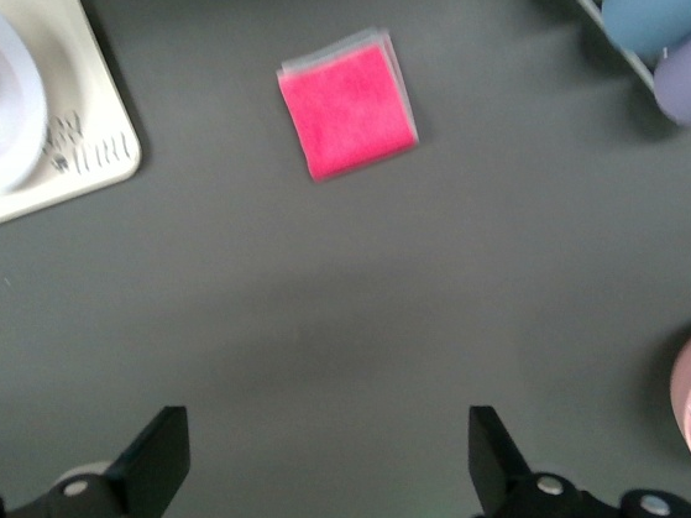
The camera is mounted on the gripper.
the spot at pixel 328,207 distance to camera	54.4 centimeters.
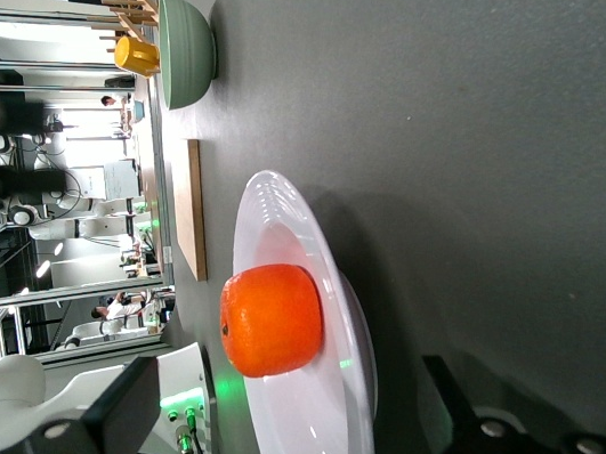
the spot at pixel 245,369 distance to camera	25.8 centimeters.
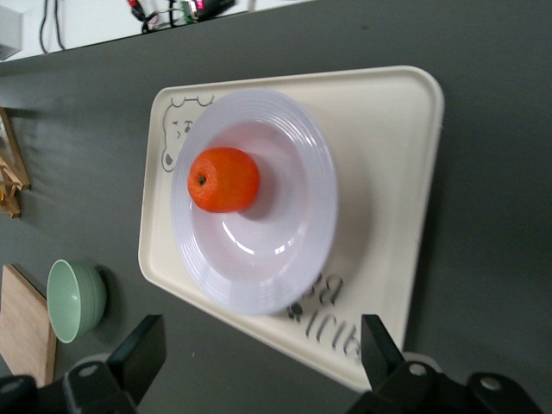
the spot at pixel 488,396 distance to camera	9.1 centimeters.
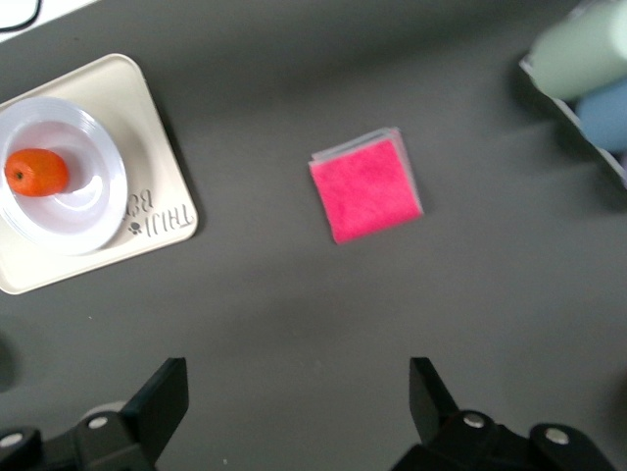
the spot at pixel 210,220 distance to camera	55.3 centimeters.
